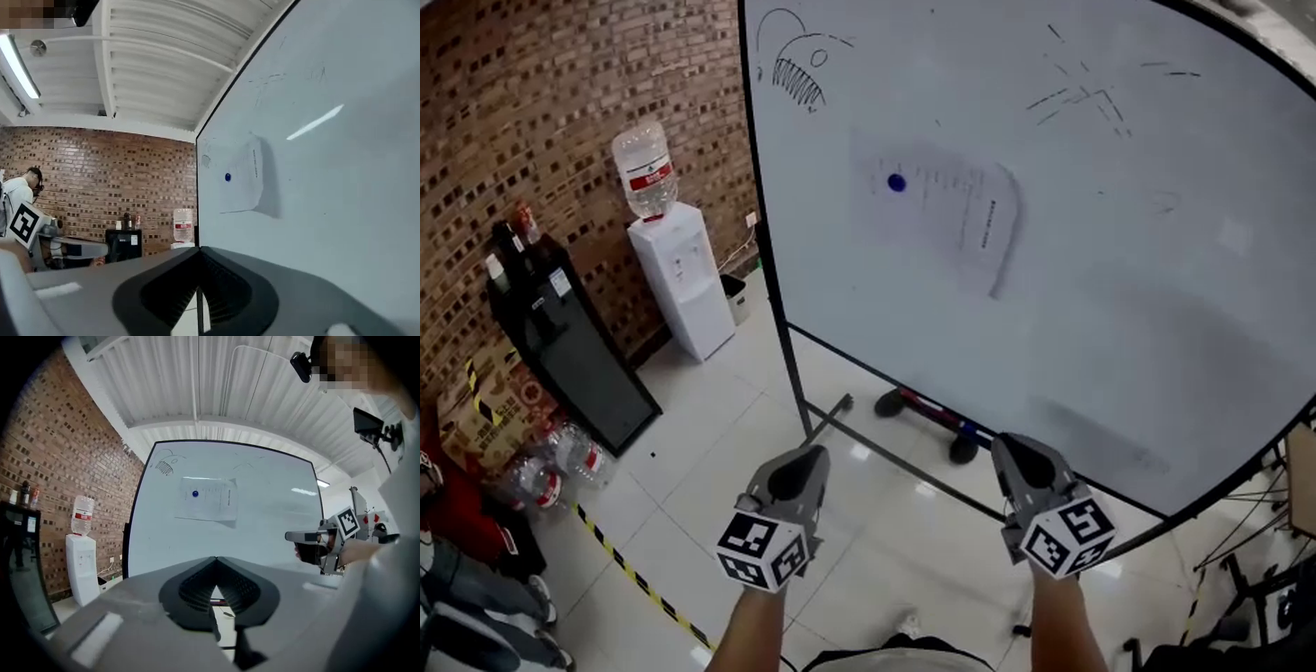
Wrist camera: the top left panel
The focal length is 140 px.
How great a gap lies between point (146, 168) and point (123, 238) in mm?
1020

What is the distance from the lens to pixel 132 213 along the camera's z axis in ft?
5.33

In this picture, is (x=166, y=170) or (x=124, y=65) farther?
(x=166, y=170)

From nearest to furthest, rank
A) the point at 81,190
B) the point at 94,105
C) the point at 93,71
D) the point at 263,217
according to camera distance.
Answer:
the point at 263,217, the point at 93,71, the point at 81,190, the point at 94,105

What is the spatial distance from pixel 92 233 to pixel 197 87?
238.1cm

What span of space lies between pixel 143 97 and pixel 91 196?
1.53 m

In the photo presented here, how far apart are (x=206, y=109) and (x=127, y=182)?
58.50 inches

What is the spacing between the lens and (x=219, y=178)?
49.1 cm

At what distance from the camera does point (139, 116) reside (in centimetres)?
195.9

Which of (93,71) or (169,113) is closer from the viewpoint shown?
(93,71)

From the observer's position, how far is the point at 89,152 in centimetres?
155.8

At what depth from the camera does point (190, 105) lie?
6.160ft

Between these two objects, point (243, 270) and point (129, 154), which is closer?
point (243, 270)

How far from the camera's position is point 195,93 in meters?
1.68

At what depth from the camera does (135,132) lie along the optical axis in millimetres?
1917

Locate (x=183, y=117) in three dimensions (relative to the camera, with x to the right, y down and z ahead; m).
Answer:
(-0.420, -0.808, 2.091)

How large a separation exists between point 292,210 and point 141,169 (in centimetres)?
198.7

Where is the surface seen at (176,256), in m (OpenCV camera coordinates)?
(-0.024, 0.062, 0.082)

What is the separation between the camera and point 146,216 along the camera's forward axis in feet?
5.56

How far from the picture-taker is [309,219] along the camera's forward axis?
184mm

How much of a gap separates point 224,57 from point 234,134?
128.7 centimetres

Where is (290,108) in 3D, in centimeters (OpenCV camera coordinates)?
(15.7, -11.8, 24.1)

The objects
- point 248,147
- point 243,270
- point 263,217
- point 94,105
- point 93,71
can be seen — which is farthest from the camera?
point 94,105
